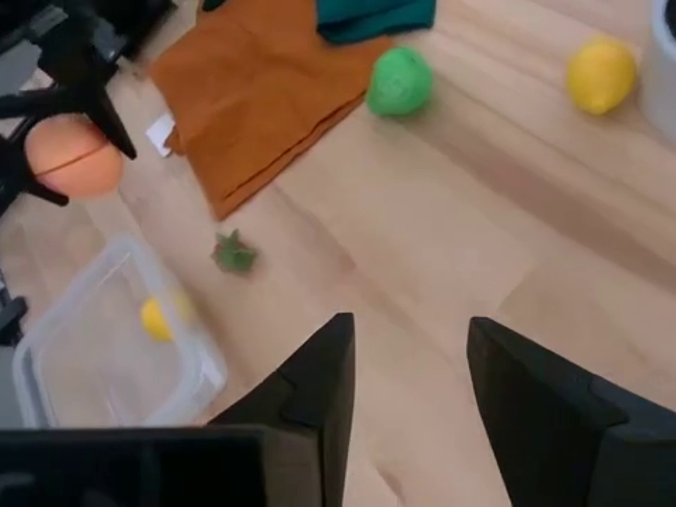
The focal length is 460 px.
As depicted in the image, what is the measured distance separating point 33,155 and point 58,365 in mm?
266

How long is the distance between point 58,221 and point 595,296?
23.37 inches

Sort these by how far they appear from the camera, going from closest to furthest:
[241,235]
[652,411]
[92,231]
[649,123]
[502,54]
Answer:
[652,411], [649,123], [502,54], [241,235], [92,231]

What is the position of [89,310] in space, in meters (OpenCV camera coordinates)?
(-0.251, 0.058, 0.473)

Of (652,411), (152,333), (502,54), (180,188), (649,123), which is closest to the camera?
(652,411)

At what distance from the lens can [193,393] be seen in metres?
0.34

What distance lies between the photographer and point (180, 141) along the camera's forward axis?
0.49 metres

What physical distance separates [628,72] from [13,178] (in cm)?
38.4

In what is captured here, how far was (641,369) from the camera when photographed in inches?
10.32

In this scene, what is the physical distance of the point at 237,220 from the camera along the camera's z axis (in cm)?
44.4

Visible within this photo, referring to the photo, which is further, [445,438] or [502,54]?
[502,54]

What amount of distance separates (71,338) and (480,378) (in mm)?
472

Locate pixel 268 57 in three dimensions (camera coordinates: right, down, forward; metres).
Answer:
(-0.071, -0.202, 0.477)

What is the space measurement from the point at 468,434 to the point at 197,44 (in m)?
0.47

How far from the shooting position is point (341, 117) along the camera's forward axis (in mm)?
420

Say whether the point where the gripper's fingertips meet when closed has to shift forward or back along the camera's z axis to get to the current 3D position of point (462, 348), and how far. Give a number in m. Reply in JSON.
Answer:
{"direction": "forward", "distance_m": 0.205}

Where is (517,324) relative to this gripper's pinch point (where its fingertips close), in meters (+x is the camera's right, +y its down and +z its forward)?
(0.105, 0.028, 0.193)

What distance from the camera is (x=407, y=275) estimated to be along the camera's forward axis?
34.8cm

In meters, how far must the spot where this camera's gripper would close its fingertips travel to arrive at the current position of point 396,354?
0.23

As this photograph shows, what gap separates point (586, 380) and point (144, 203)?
20.37 inches

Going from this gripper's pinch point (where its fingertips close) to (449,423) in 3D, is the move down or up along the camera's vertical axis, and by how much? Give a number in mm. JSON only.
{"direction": "down", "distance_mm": 95}

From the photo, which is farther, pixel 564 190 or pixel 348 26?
pixel 348 26

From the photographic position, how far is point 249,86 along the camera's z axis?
47.9cm

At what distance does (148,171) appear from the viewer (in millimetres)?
528

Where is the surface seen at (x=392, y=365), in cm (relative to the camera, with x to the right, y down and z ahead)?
(4.0, 8.2, 33.3)

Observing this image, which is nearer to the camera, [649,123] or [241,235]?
[649,123]

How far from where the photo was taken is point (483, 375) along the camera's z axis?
9.5cm
